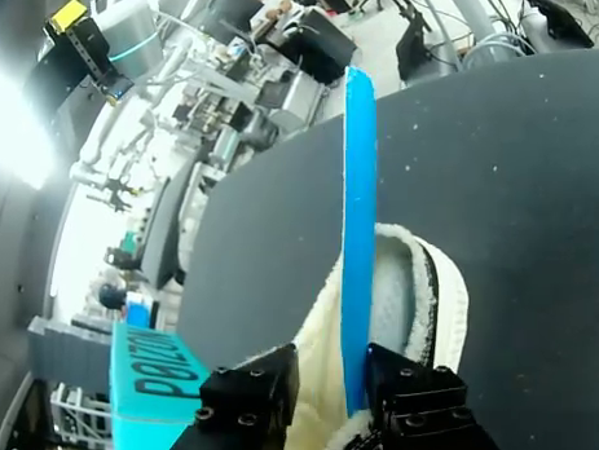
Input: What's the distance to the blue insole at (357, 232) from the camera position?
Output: 3.7 inches
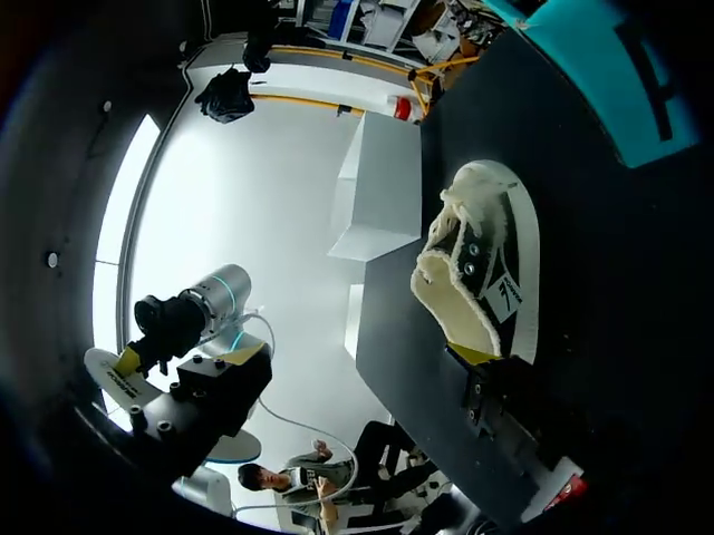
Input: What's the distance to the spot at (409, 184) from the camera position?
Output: 18.0 inches
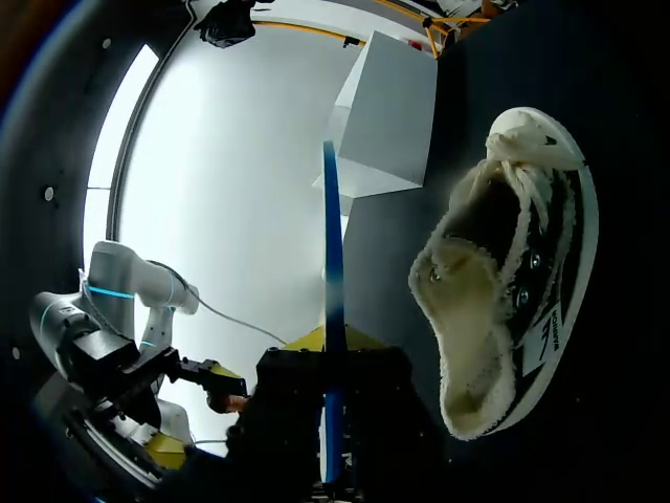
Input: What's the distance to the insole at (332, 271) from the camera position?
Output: 4.1 inches
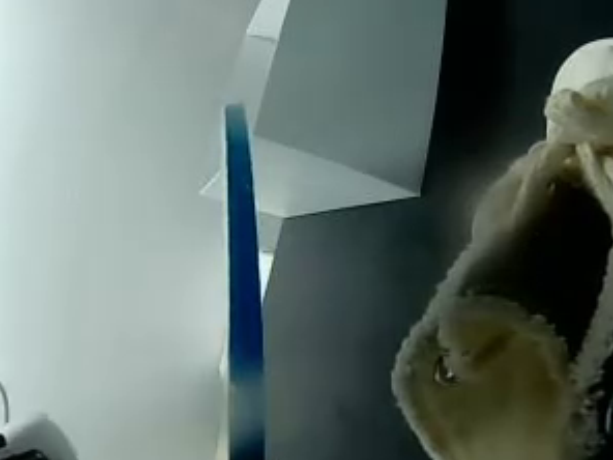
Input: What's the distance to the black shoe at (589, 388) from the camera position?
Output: 2.8 inches
